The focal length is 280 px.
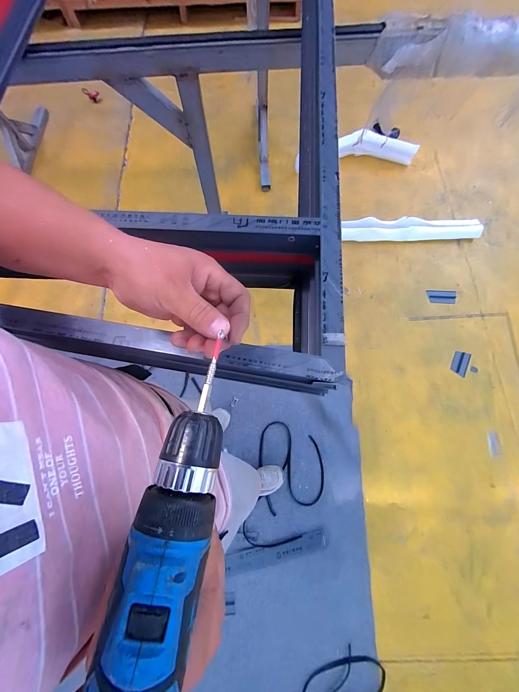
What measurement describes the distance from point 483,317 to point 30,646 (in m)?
1.826

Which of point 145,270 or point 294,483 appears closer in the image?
point 145,270

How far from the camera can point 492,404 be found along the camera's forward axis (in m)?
1.274

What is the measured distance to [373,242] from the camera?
1.565 meters

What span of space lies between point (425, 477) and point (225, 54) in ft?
5.030

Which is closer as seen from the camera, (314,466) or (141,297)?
(141,297)

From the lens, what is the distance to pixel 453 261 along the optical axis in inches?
59.97

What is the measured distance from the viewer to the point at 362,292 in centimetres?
146.4

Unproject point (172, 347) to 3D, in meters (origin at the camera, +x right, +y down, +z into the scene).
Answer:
(-0.097, 0.002, 0.306)

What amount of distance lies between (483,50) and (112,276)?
101.8 centimetres

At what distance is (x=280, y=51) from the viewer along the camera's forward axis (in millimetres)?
654

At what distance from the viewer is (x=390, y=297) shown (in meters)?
1.464

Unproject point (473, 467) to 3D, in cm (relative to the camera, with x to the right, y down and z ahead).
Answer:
(95.0, 53.6, 122.2)

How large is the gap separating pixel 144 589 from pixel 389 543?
1372 mm

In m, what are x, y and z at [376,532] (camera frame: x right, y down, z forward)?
(0.492, 0.784, 1.161)

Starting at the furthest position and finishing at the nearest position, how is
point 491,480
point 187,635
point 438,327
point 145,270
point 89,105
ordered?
point 89,105 → point 438,327 → point 491,480 → point 145,270 → point 187,635

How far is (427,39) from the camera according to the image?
2.115ft

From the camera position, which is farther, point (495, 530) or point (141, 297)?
point (495, 530)

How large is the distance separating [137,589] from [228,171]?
7.178 feet

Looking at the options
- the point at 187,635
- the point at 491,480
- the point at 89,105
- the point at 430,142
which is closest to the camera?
the point at 187,635

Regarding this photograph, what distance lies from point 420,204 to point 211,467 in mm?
1974

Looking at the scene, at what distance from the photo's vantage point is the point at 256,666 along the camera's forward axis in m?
1.109

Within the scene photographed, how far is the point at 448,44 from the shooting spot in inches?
25.54
